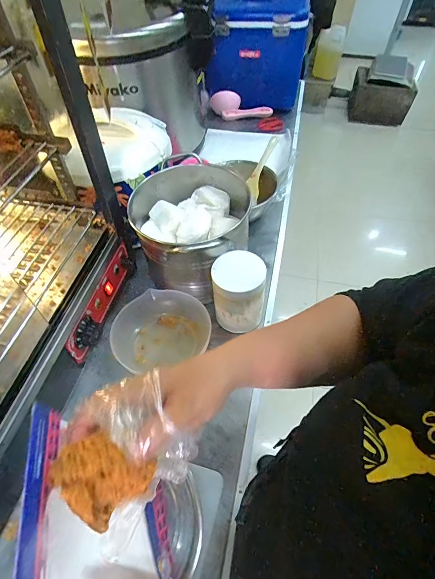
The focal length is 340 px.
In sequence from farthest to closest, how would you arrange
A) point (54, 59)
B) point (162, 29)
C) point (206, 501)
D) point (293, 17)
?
point (293, 17)
point (162, 29)
point (206, 501)
point (54, 59)

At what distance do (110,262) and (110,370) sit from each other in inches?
7.78

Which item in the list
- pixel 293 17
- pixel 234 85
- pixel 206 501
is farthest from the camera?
pixel 234 85

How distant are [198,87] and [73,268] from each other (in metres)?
0.610

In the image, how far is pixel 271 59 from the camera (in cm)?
100.7

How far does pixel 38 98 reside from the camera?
1.496 ft

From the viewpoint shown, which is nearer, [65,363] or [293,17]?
[65,363]

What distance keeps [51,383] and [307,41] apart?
1146 mm

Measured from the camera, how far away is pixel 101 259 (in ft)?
1.988

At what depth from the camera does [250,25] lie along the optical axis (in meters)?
0.934

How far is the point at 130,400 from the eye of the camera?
0.890ft

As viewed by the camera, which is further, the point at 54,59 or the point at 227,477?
the point at 227,477

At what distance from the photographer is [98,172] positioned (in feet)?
1.758

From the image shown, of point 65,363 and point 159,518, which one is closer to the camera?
point 159,518

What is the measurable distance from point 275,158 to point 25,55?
26.34 inches

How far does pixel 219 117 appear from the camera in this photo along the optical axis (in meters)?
1.097

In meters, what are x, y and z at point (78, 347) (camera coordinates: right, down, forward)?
(-0.226, 0.094, 0.543)

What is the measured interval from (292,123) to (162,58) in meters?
0.482

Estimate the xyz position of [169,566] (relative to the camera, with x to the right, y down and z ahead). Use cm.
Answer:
(-4.4, 25.9, 31.3)

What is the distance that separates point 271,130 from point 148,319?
29.89 inches

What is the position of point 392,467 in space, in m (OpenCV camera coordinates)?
(0.102, 0.104, 0.196)

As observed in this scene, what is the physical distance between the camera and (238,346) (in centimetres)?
34.1

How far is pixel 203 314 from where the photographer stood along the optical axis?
62.7 cm
